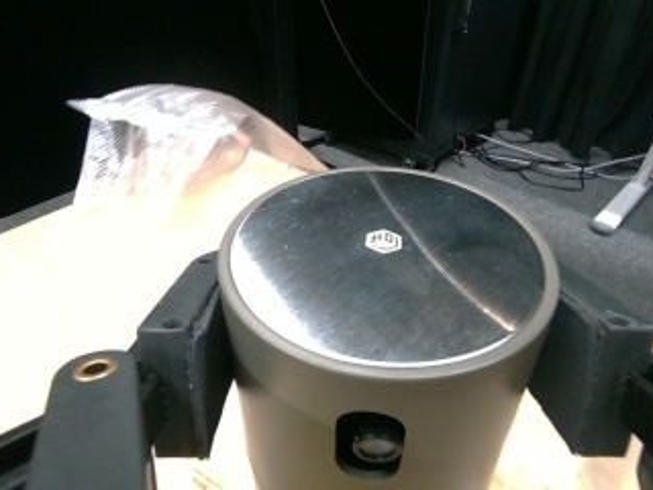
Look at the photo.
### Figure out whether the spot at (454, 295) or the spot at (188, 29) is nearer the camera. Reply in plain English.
the spot at (454, 295)

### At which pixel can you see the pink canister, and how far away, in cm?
I can't tell, because I don't see any pink canister.

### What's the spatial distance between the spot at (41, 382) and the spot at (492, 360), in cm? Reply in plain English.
About 31 centimeters.

